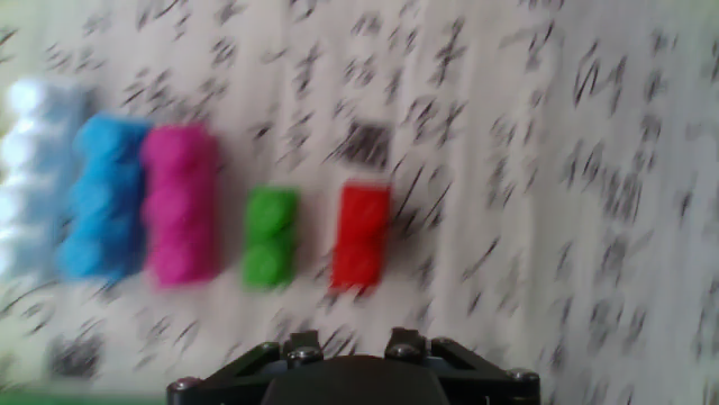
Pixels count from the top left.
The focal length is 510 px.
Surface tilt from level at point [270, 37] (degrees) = 0°
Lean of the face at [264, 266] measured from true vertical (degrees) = 73°
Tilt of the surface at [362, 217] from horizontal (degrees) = 24°
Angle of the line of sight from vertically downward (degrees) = 4°
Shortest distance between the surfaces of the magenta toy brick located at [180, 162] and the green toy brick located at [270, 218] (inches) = 0.6 in
